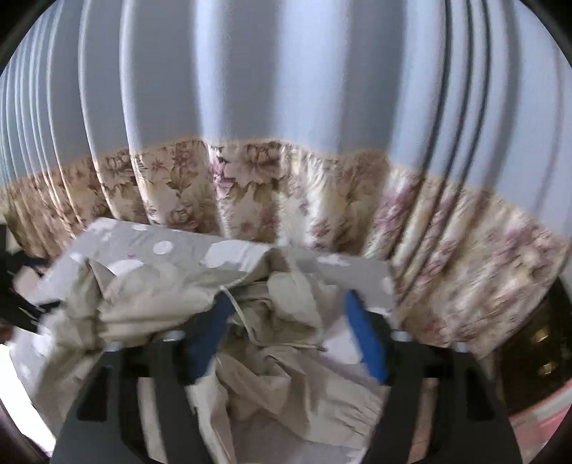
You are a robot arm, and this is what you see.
When the surface at (169, 121) and the surface at (195, 141) are compared by camera distance, the farther is the surface at (195, 141).
Depth comparison of the surface at (337, 261) and the surface at (434, 328): the farther is the surface at (434, 328).
Between the surface at (321, 181) and the surface at (287, 381), the one closer to the camera is the surface at (287, 381).
The distance between the lens and the surface at (301, 133) is 16.8 inches.
